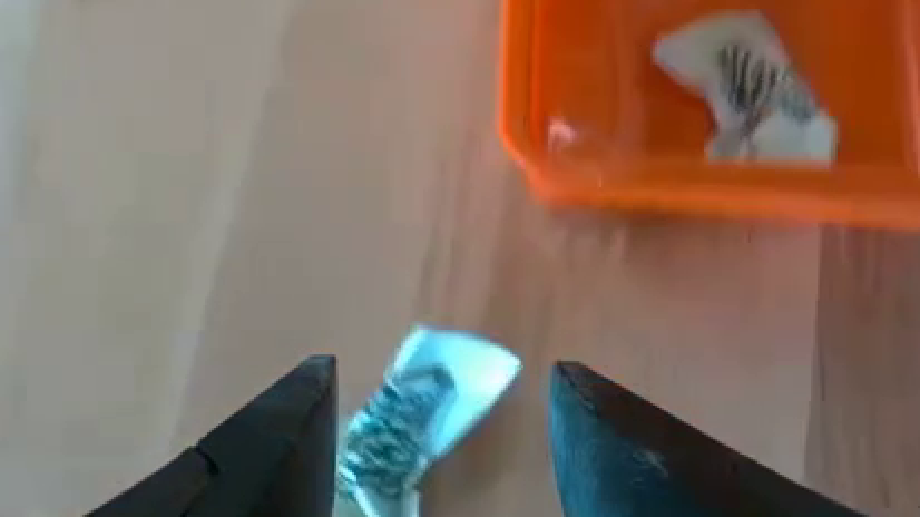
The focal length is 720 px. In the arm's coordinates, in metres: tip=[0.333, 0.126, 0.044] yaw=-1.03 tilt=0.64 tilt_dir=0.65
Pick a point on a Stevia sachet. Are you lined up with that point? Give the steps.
Stevia sachet: at (406, 444)
Where the gripper would land if it went straight down: (454, 421)
Offset right in the image: about -0.010 m
Offset up in the image: about -0.005 m
Image right, in the arm's axes = (cos(yaw), sin(yaw)) = (cos(-1.03), sin(-1.03)) = (0.515, -0.857)
Image up, in the arm's axes = (-sin(yaw), cos(yaw)) = (0.857, 0.515)
Move = offset right * image right + offset up * image up = -0.010 * (0.515, -0.857) + (-0.005) * (0.857, 0.515) = (-0.009, 0.006) m
New position = tip + move = (0.333, 0.126) + (-0.009, 0.006) = (0.324, 0.132) m
Length of the move = sqrt((-0.009)^2 + 0.006^2) = 0.011 m
Lined up (within 0.02 m)? 0.011 < 0.02, so yes
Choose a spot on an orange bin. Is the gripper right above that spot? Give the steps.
Orange bin: at (785, 181)
Where the gripper would land if it went straight down: (454, 421)
Offset right in the image: about 0.058 m
Offset up in the image: about 0.038 m
Image right, in the arm's axes = (cos(yaw), sin(yaw)) = (cos(-1.03), sin(-1.03)) = (0.515, -0.857)
Image up, in the arm's axes = (-sin(yaw), cos(yaw)) = (0.857, 0.515)
Move = offset right * image right + offset up * image up = 0.058 * (0.515, -0.857) + 0.038 * (0.857, 0.515) = (0.062, -0.030) m
New position = tip + move = (0.333, 0.126) + (0.062, -0.030) = (0.395, 0.096) m
Length of the move = sqrt(0.062^2 + (-0.030)^2) = 0.069 m
Lined up (within 0.02 m)? 0.069 >= 0.02, so no
